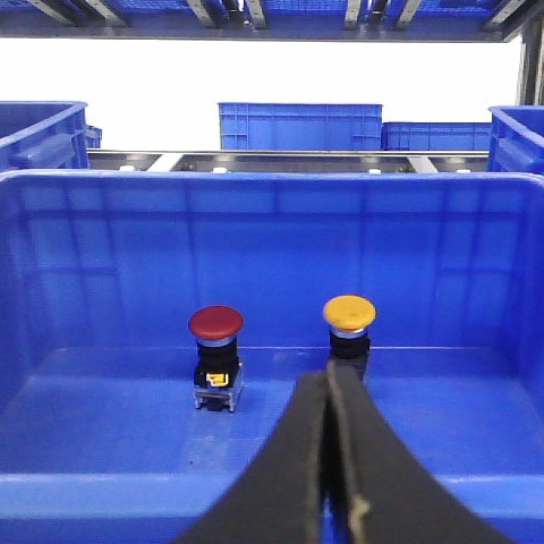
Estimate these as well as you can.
The red button at pixel (215,323) is at a depth of 16 inches.
The range from the camera to the yellow button at pixel (349,312) is 16 inches.
